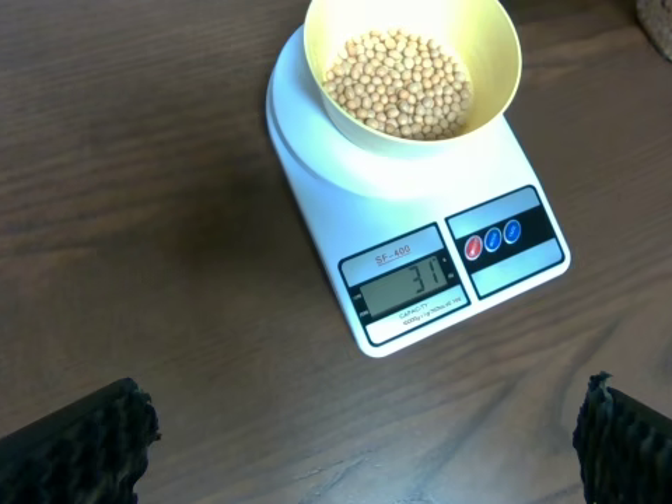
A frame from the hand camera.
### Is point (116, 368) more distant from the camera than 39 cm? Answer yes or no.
No

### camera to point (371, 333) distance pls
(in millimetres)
Point (371, 333) lies at roughly 265 mm from the camera.

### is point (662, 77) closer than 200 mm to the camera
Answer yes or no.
No

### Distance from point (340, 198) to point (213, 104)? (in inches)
As the crow flies, point (213, 104) to point (340, 198) is 4.6 in.

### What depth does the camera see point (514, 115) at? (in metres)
The distance between the lens and point (514, 115) is 0.328 m.

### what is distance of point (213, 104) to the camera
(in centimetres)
Along the camera's viewing axis, point (213, 104) is 31.6 cm out.

